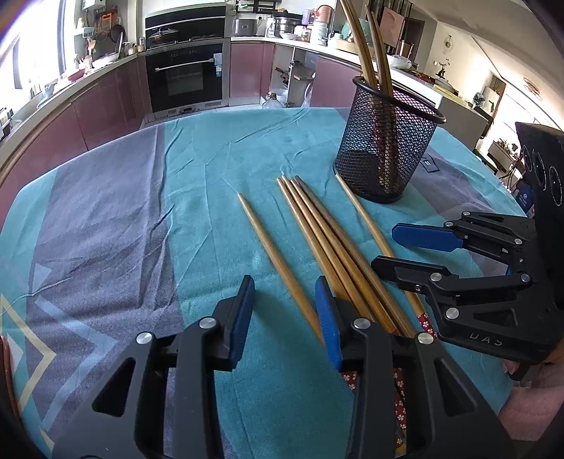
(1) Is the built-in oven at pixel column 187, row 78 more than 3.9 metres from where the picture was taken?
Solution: nope
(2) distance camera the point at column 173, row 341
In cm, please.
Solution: 6.9 centimetres
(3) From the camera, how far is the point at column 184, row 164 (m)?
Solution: 0.191 metres
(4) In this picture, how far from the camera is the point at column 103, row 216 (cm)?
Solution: 14.1 centimetres
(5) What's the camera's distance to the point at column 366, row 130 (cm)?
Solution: 15.6 centimetres
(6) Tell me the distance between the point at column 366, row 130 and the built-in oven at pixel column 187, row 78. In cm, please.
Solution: 222.7 centimetres
